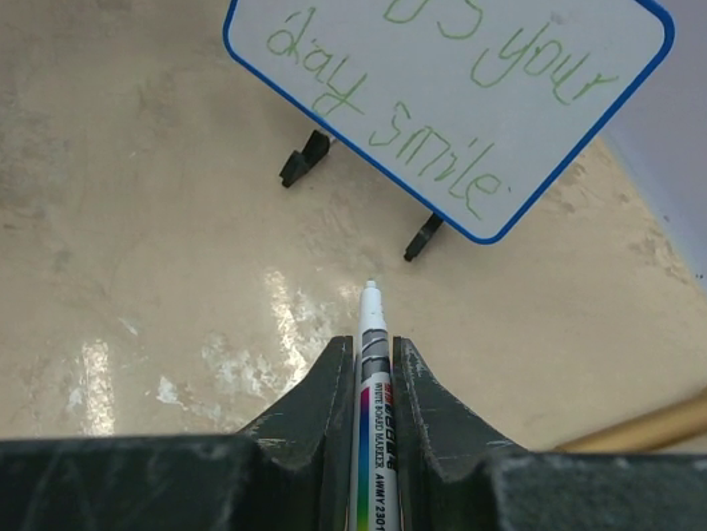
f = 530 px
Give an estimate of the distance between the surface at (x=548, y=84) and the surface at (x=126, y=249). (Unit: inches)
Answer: Around 15.2 inches.
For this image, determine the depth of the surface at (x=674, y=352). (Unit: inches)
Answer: Around 20.2 inches.
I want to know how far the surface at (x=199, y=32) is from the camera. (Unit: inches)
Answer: Around 26.1 inches.
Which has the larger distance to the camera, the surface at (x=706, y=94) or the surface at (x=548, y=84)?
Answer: The surface at (x=706, y=94).
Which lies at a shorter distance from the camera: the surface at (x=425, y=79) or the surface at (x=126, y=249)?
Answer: The surface at (x=425, y=79).
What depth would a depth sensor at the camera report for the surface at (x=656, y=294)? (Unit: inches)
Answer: Around 21.6 inches.
